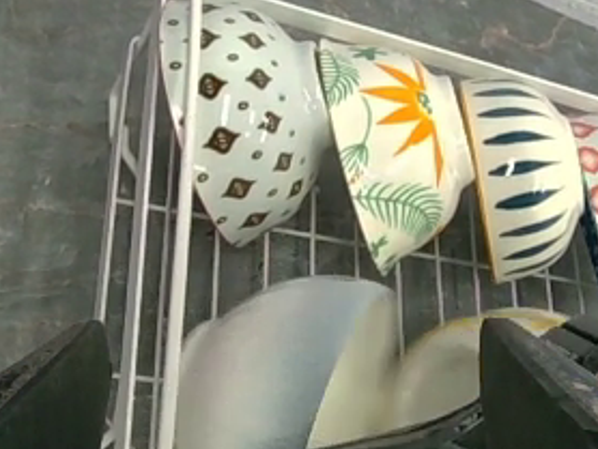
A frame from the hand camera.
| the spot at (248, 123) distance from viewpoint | 34.3 centimeters |
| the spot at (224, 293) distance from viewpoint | 45.4 centimeters |
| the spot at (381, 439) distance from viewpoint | 24.6 centimeters |
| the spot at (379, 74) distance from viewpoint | 37.9 centimeters |
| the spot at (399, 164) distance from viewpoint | 37.0 centimeters |
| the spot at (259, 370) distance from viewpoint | 28.3 centimeters |
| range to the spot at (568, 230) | 42.5 centimeters |
